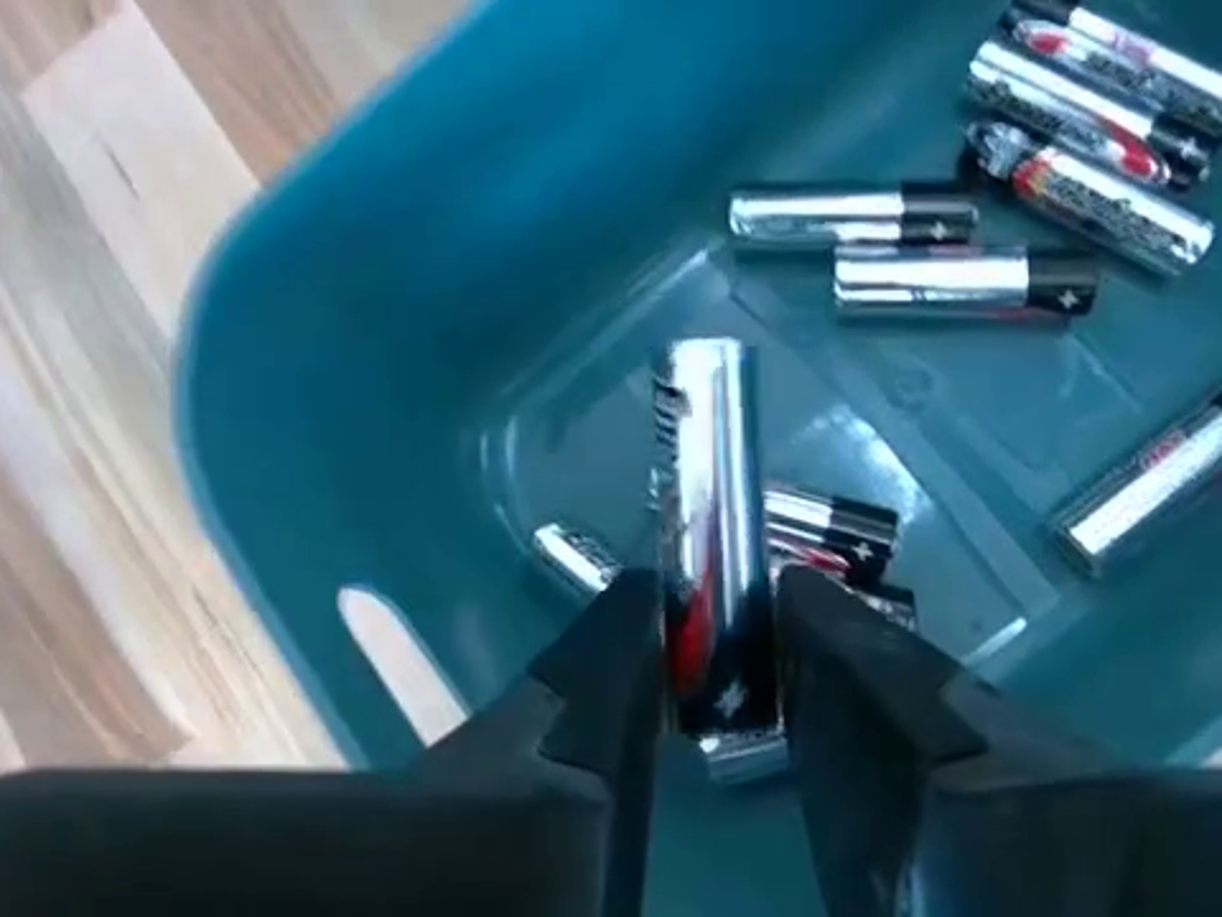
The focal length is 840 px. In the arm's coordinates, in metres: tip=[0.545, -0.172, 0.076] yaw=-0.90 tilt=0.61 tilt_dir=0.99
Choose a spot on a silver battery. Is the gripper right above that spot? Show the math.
Silver battery: at (703, 533)
Going straight down, the gripper lands at: (711, 609)
Gap right in the picture: about 0.001 m
Gap up in the picture: about 0.008 m
Picture right, in the arm's axes = (cos(yaw), sin(yaw)) = (cos(-0.90), sin(-0.90)) = (0.622, -0.783)
Picture up, in the arm's axes = (-sin(yaw), cos(yaw)) = (0.783, 0.622)
Move = gap right * picture right + gap up * picture up = 0.001 * (0.622, -0.783) + 0.008 * (0.783, 0.622) = (0.007, 0.004) m
Target = tip + move = (0.545, -0.172) + (0.007, 0.004) = (0.552, -0.168) m
Distance to move = sqrt(0.007^2 + 0.004^2) = 0.008 m
Lined up (within 0.02 m)? 0.008 < 0.02, so yes
